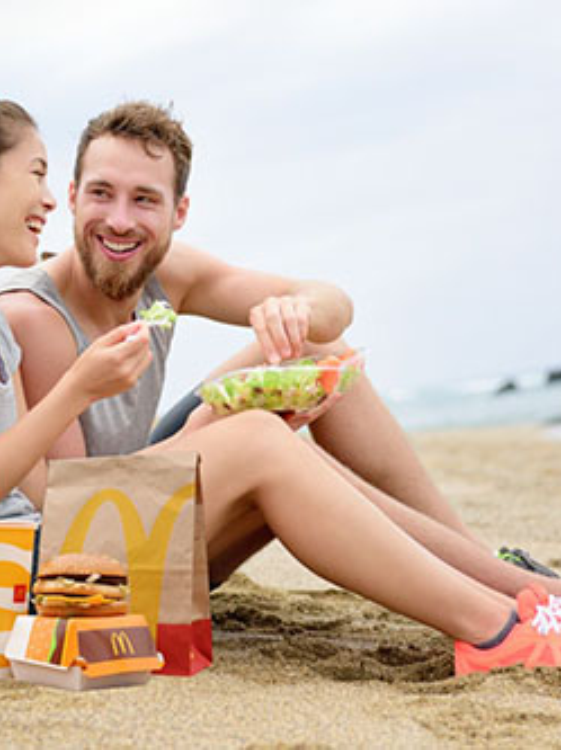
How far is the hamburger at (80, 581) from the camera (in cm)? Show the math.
Endpoints: (33, 586), (128, 586)
Actual span ≈ 17.1 cm
Span in the image = 128 - 33 = 95 px
Focal length ≈ 1130 px
Depth = focal length * actual span / span in the image = 1130 * 17.1 / 95 = 203.4 cm
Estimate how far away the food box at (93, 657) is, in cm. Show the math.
Endpoints: (5, 654), (159, 652)
Actual span ≈ 27.6 cm
Span in the image = sqrt((159 - 5)^2 + (654 - 652)^2) = 154 px
Depth = focal length * actual span / span in the image = 1130 * 27.6 / 154 = 202.5 cm
